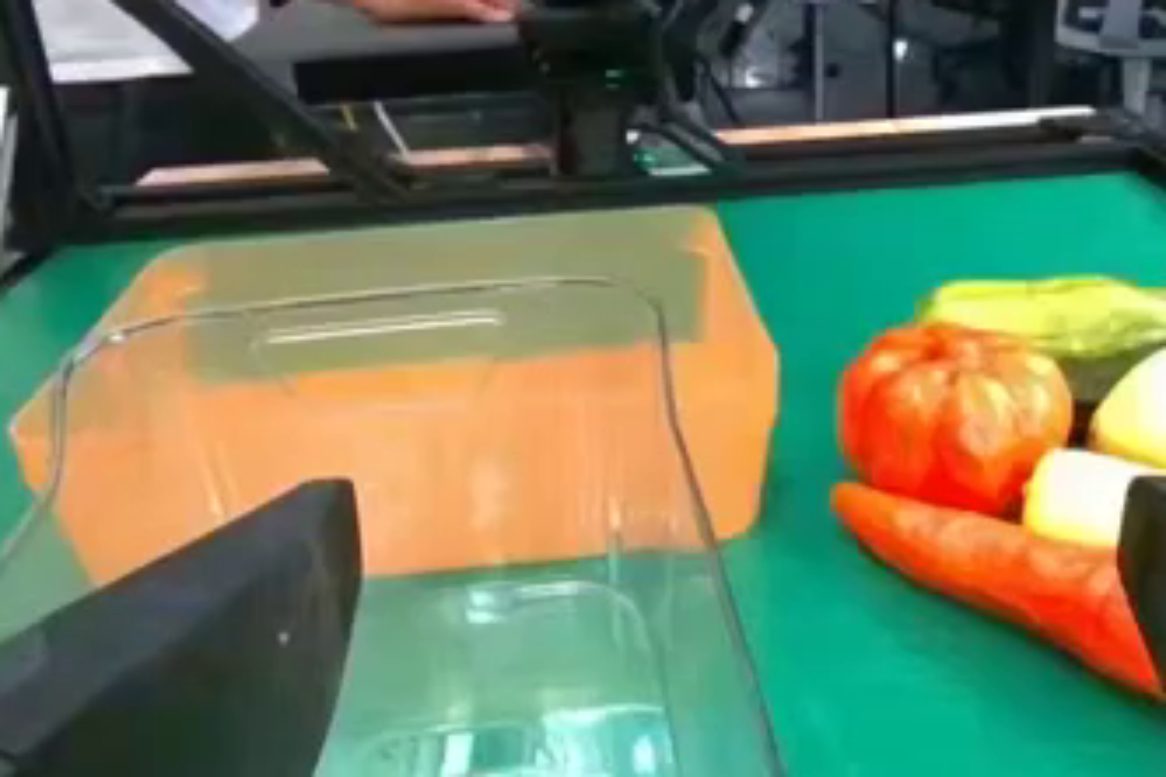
Input: I'm about to grab the orange-red tomato. How wide is it?
Output: around 3.1 in
Input: How far from the camera would you say the orange-red tomato is?
Output: around 15.0 in
